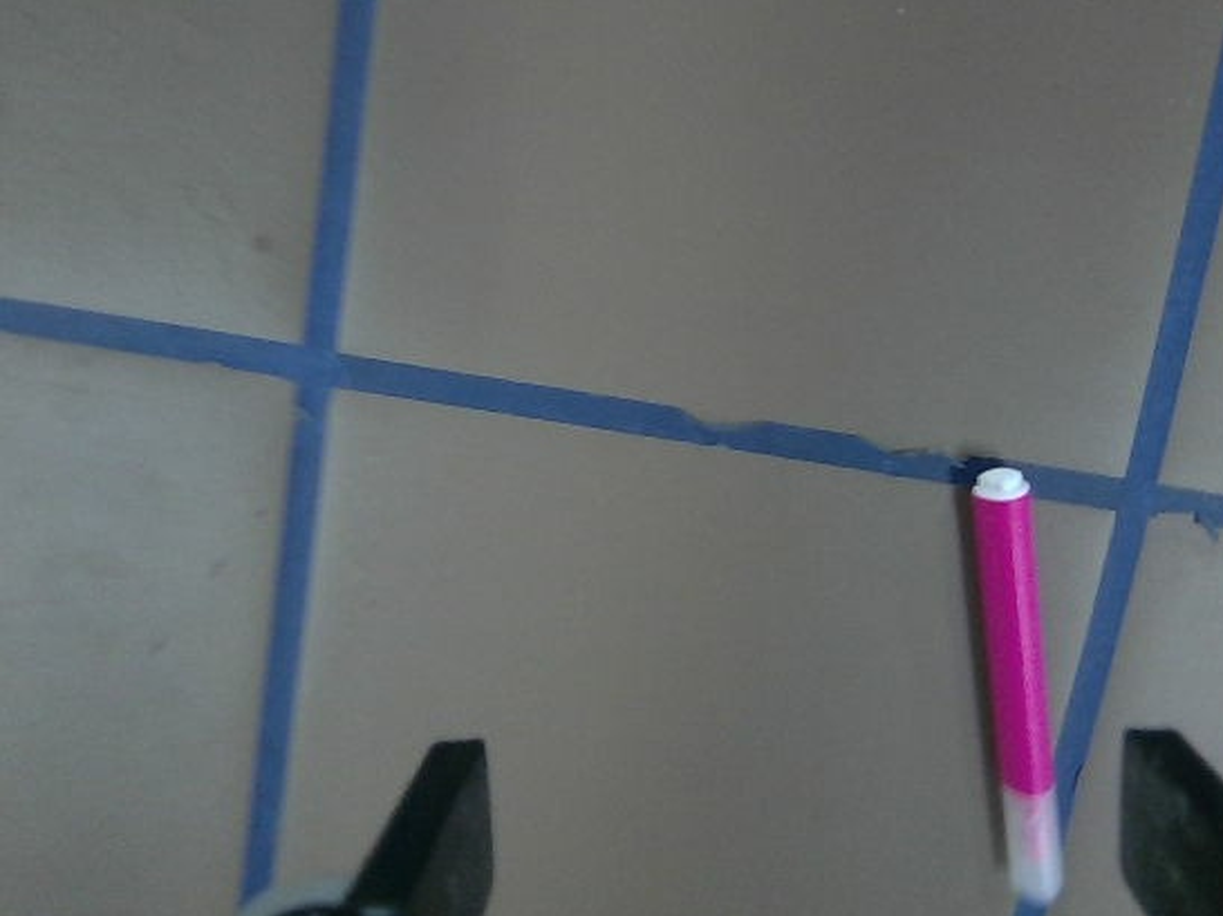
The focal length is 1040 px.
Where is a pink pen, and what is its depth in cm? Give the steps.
Pixel: (1002, 491)
Edges: (991, 689), (1045, 684)
Span in pixels = √((1045 - 991)² + (689 - 684)²) = 54 px
Actual span ≈ 1.5 cm
Distance from the camera = focal length × actual span / span in pixels = 1040 × 1.5 / 54 = 28.9 cm
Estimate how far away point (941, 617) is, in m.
0.311
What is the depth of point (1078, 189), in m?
0.289
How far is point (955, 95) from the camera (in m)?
0.284
